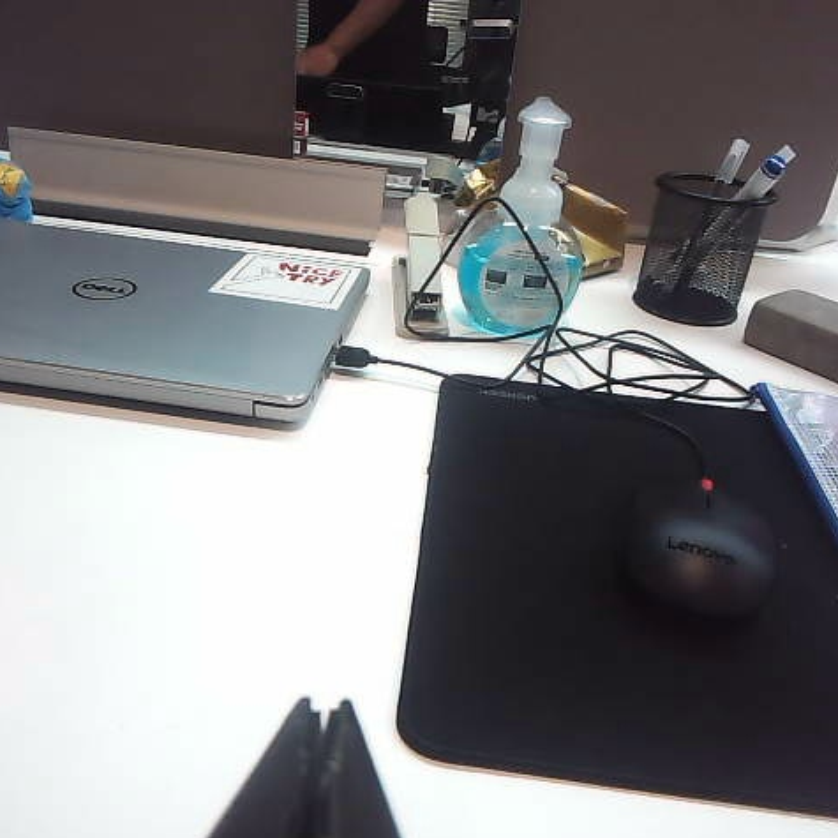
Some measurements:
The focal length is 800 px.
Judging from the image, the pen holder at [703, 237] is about 115 mm long.
